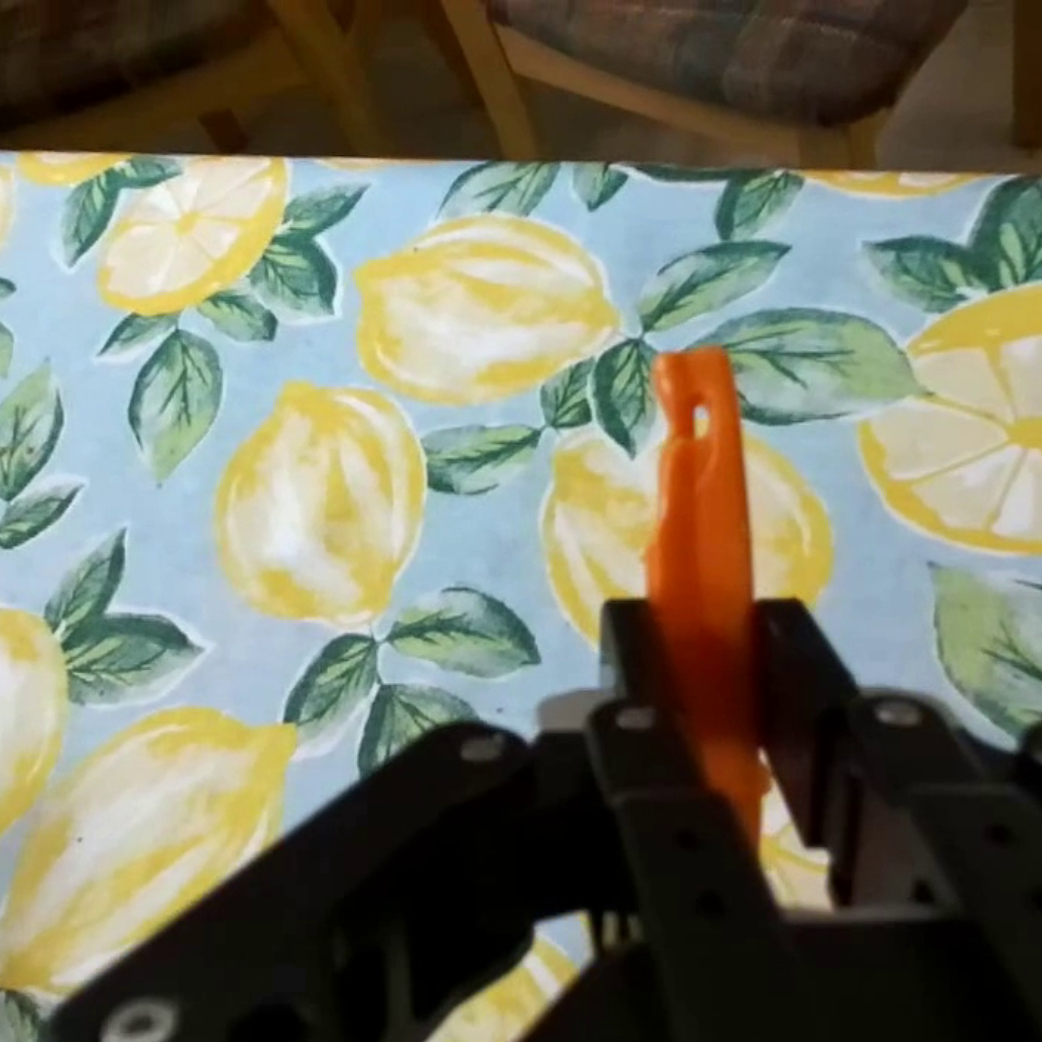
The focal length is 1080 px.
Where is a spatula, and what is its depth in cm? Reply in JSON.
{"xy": [704, 501], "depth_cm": 16.7}
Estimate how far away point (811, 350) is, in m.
0.285
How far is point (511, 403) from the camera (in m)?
0.309
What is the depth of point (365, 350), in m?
0.336
